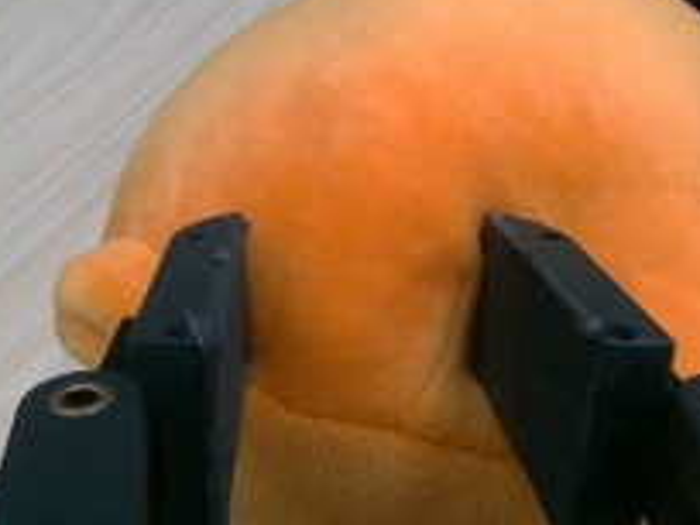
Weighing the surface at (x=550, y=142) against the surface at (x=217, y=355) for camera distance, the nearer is the surface at (x=217, y=355).
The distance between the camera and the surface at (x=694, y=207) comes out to 93 millimetres.
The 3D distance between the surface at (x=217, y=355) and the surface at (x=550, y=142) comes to 49 millimetres.
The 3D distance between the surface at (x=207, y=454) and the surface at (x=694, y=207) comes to 65 millimetres.
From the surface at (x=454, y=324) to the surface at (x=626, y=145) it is 30 millimetres.
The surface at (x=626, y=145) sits 93 millimetres from the camera.
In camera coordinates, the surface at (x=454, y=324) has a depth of 96 millimetres.
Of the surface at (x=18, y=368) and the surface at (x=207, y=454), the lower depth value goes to the surface at (x=207, y=454).
